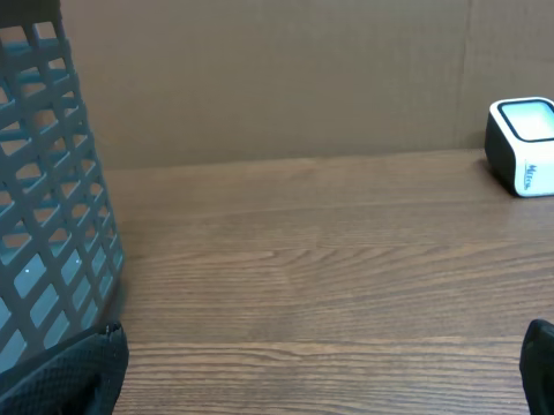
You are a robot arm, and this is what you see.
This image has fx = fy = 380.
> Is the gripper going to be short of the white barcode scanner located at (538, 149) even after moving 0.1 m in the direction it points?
yes
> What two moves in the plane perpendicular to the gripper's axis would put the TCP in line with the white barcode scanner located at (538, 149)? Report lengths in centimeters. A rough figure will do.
The alignment correction needed for the white barcode scanner located at (538, 149) in the tool frame is 26 cm to the right and 6 cm down.
